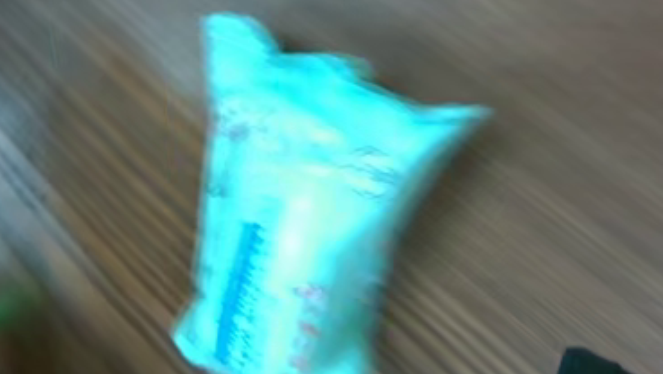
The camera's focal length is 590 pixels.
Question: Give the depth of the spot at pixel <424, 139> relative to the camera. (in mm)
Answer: 149mm

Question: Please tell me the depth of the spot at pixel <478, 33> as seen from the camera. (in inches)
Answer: 6.8in

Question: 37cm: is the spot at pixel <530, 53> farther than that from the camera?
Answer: nope

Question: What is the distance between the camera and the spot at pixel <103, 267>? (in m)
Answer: 0.250m

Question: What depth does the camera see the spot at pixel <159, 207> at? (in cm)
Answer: 23.0cm

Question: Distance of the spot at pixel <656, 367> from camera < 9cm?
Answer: nope

